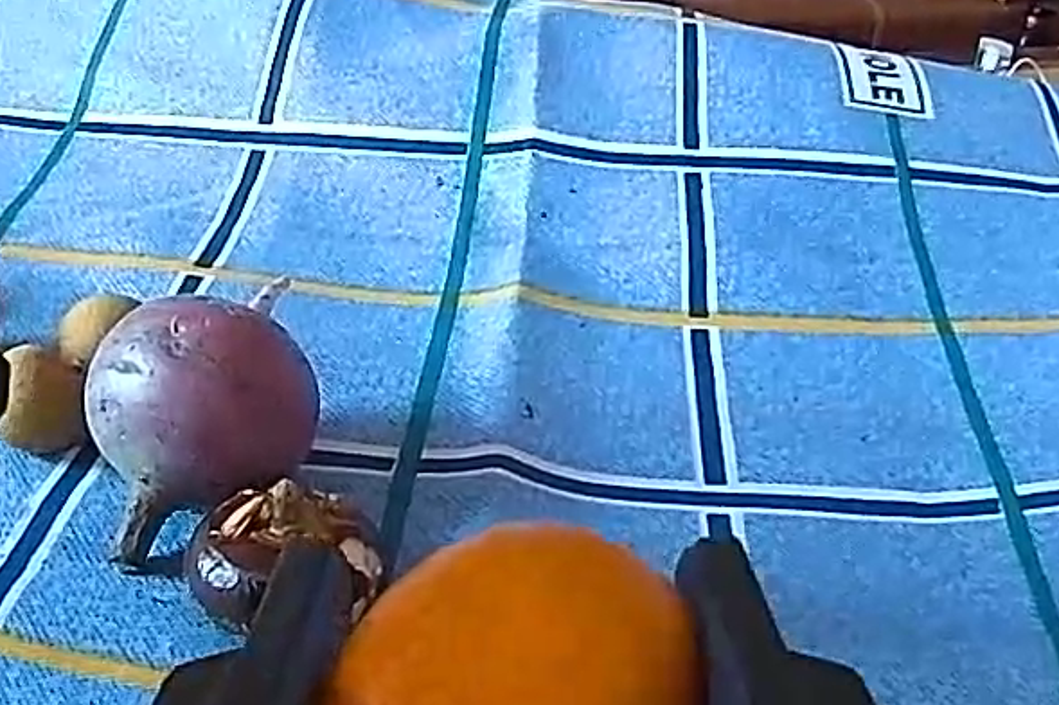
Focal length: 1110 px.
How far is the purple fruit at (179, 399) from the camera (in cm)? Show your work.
Real size ≈ 4.4 cm
Edges: (133, 312), (229, 493)
Apparent size = √((229 − 133)² + (493 − 312)²) = 205 px
Distance = focal length × real size / apparent size = 1110 × 4.4 / 205 = 23.8 cm
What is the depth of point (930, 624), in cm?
22.7
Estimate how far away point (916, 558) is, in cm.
24.8
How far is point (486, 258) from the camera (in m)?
0.353
